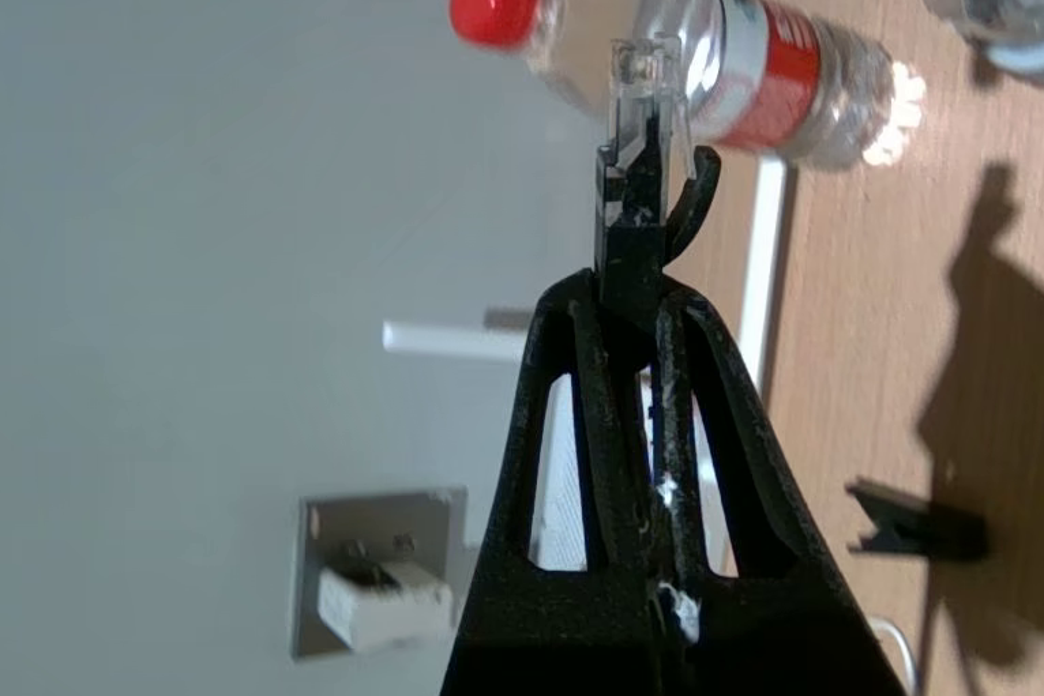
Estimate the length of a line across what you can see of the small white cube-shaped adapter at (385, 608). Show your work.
Physical span ≈ 4.5 cm
Opposite edges: (382, 563), (389, 645)
Apparent span = √((389 − 382)² + (645 − 563)²) = 82 px
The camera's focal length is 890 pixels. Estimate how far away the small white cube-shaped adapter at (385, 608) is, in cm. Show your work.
Depth = focal length × physical span ÷ apparent span = 890 × 4.5 ÷ 82 = 48.8 cm
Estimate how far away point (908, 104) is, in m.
0.440
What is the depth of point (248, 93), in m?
0.451
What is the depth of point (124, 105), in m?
0.421
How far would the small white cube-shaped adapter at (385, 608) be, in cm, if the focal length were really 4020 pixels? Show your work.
Depth = focal length × physical span ÷ apparent span = 4020 × 4.5 ÷ 82 = 220.6 cm
